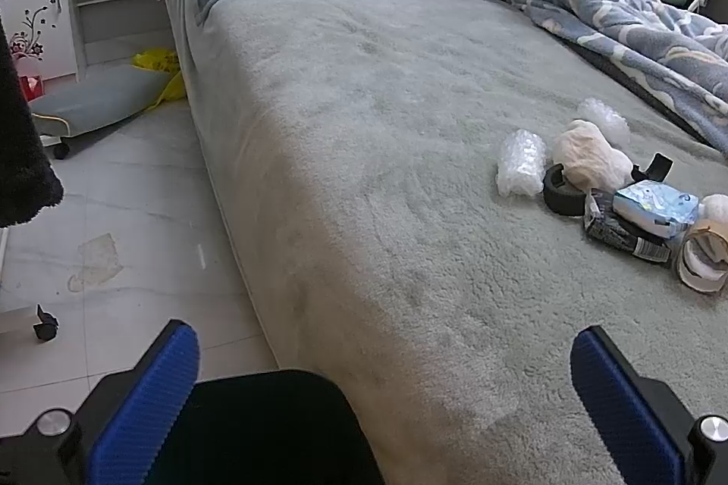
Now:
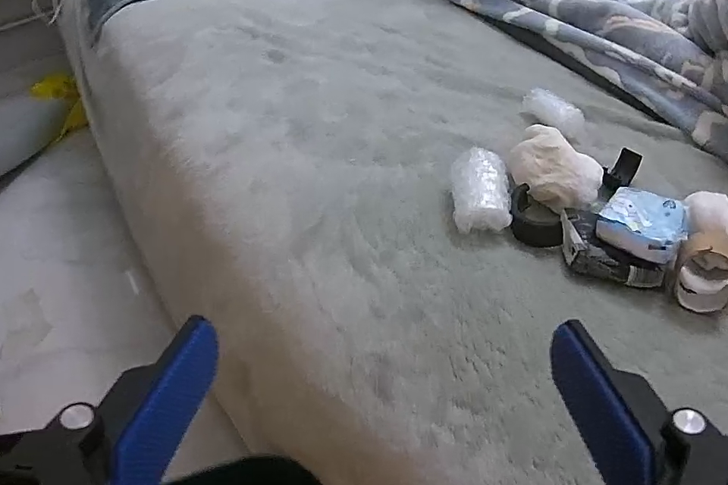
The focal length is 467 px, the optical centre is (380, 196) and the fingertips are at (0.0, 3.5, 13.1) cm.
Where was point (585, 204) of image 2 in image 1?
[611, 188]
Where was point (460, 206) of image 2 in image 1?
[502, 171]
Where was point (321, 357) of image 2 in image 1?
[370, 272]
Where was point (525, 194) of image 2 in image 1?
[560, 173]
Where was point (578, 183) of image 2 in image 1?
[606, 170]
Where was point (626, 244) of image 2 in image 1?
[636, 218]
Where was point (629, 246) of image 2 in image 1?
[639, 220]
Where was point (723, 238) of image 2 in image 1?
out of view
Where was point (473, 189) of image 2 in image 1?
[514, 159]
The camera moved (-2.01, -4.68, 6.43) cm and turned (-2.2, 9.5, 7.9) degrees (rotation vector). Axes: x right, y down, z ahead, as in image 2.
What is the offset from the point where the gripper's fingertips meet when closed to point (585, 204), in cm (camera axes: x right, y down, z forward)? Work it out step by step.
In image 1: (611, 188)
Lens distortion: too large to triangulate
Depth by eye ≈ 31.4 cm
Right of the camera ≈ 14.8 cm
Down from the camera ≈ 0.6 cm
Offset = (right, down, depth) - fingertips = (14.8, 0.6, 31.4) - (0.0, 3.5, 13.1) = (14.8, -2.9, 18.3) cm
Between the fingers? no
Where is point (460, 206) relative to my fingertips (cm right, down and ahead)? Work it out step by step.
In image 1: (502, 171)
Lens distortion: small
Without the rotation = (502, 171) rotated by (2.2, -9.5, -7.9) degrees = (417, 143)
Shift in y = 143 - 206 = -63 px
Pixels from centre = 143 - 196 = -53 px
Depth = (focal length · move down - pixels from centre · move ahead) / shift = (467 · (-4.68) - (-53) · 6.43) / (-63) = (-2185.56 - (-340.79)) / (-63) = -1844.77 / (-63) = 29.3 cm
Right of the camera = (x - centre x) · depth / focal length = (460 - 380) · 29.3 / 467 = 5.0 cm
Down from the camera = (y - centre y) · depth / focal length = (206 - 196) · 29.3 / 467 = 0.6 cm
Offset = (right, down, depth) - fingertips = (5.0, 0.6, 29.3) - (0.0, 3.5, 13.1) = (5.0, -2.9, 16.2) cm
Between the fingers? no
